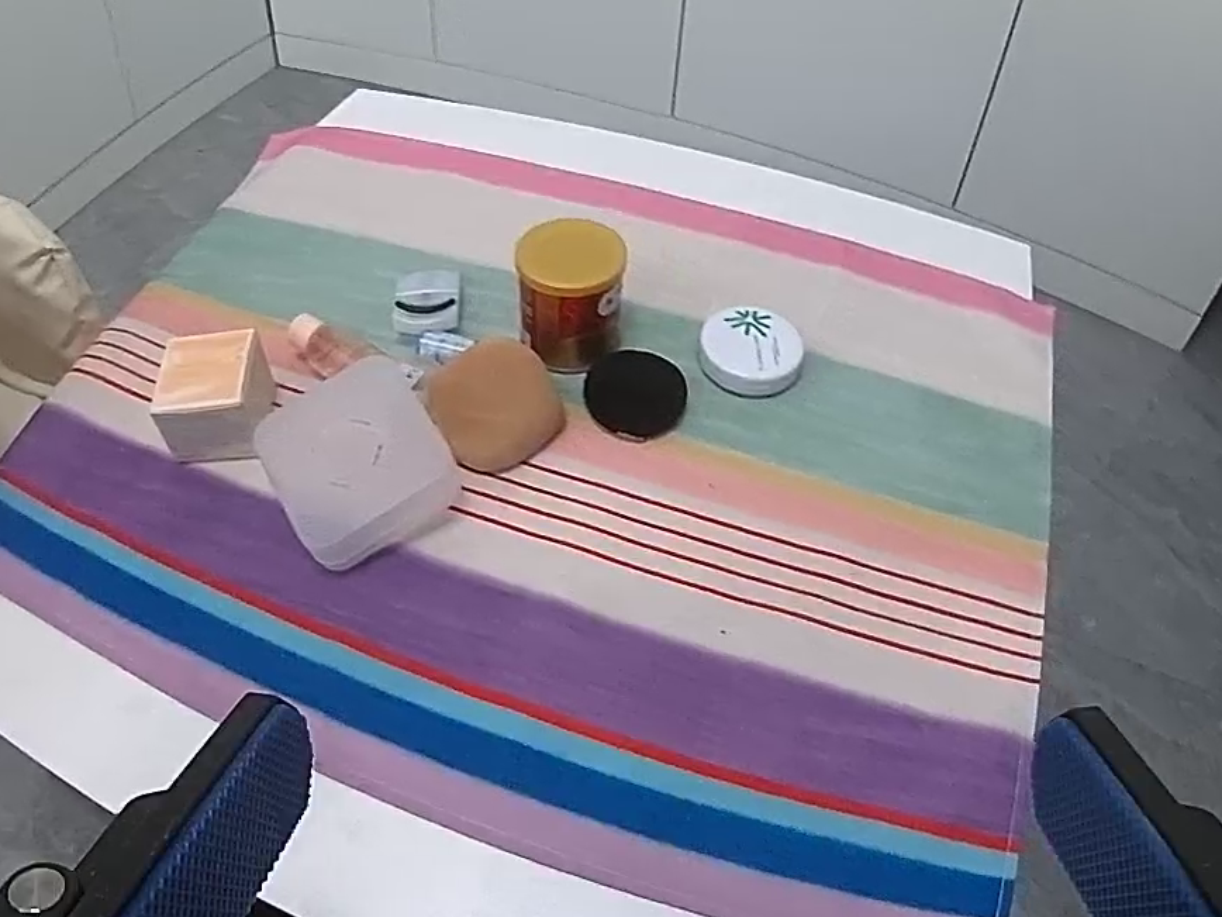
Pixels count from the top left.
Query: Using the usual image convention with the origin at the top-left corner, which has a greater row index: the tan rounded pouch or the gold lid?
[A] the tan rounded pouch
[B] the gold lid
Result: A
Query: Reading the photo row by row from the top, which of the black round disc or the gold lid would you reach first?
[A] the black round disc
[B] the gold lid
Result: B
